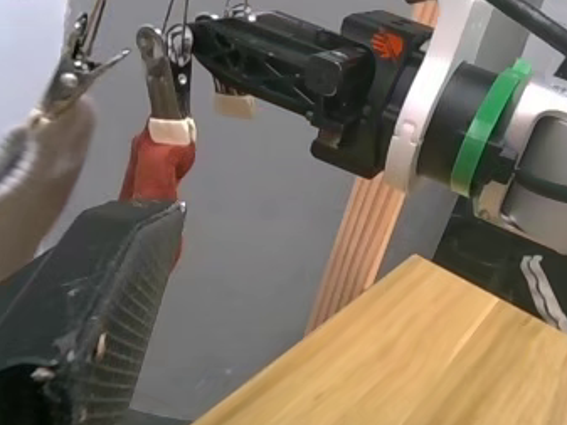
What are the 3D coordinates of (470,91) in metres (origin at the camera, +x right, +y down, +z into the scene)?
(0.066, -0.043, 0.232)

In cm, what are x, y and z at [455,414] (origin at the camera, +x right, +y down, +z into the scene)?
(12.3, 14.6, 46.6)

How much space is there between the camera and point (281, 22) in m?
0.253

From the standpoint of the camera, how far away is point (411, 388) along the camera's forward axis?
490 millimetres

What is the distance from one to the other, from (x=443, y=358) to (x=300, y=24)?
352 millimetres

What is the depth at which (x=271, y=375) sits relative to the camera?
1.608 feet

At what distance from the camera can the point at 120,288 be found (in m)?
0.075

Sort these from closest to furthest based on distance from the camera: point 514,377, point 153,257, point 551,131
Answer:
1. point 153,257
2. point 551,131
3. point 514,377

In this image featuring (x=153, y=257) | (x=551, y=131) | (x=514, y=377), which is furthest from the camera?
(x=514, y=377)

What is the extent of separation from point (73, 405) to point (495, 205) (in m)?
0.201

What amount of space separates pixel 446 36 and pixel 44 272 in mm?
187

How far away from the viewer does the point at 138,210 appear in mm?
91

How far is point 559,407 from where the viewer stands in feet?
1.546

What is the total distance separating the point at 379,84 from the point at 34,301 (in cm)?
19.3

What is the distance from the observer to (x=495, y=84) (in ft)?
0.762

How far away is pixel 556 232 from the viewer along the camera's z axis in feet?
0.768

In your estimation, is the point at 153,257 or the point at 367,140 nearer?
the point at 153,257

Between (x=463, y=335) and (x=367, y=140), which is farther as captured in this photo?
(x=463, y=335)

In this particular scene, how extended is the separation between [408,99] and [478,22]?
0.123ft

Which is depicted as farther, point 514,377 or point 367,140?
point 514,377

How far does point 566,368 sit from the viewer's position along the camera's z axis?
51.1 centimetres

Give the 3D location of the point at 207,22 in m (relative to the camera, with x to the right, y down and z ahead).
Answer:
(-0.029, -0.072, 0.258)
